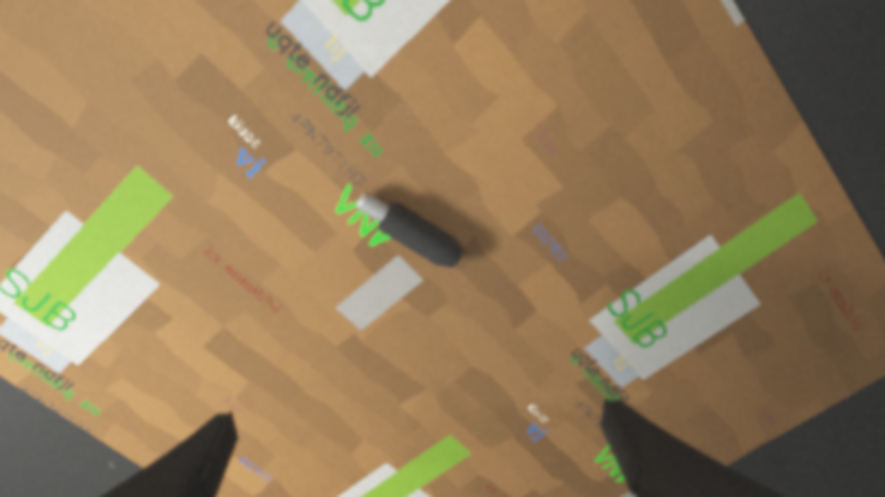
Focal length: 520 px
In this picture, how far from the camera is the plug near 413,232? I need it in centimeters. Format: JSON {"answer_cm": 22.5}
